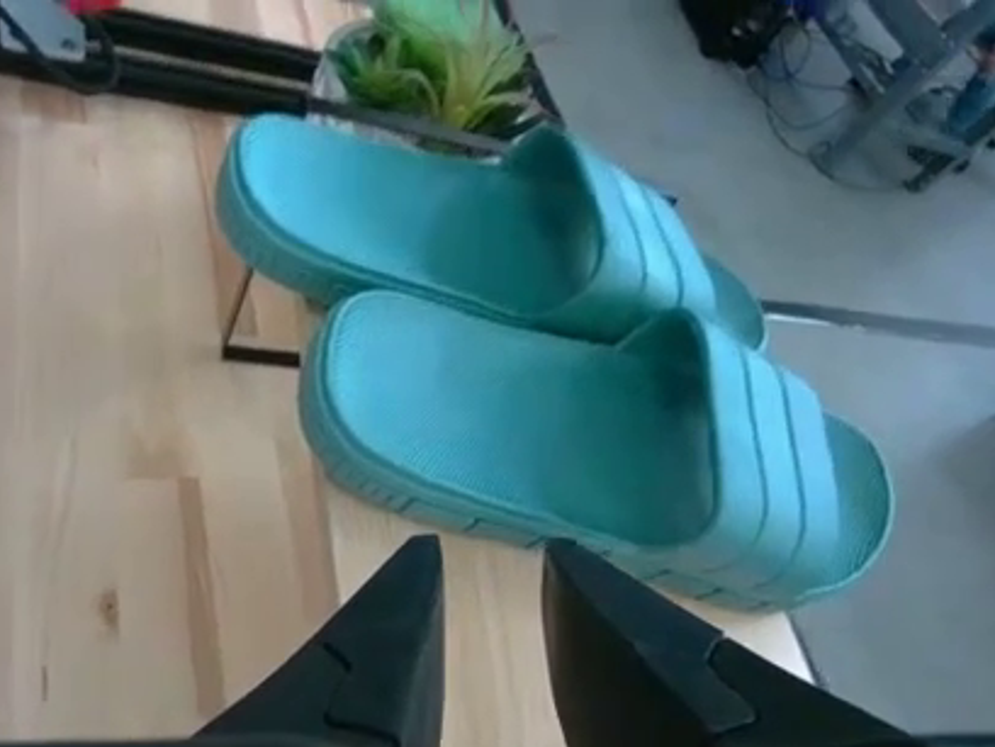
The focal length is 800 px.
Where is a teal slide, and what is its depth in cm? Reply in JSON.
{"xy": [529, 239], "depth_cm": 34.9}
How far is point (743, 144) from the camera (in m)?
2.83
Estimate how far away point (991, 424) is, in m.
2.48
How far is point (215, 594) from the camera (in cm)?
39.0
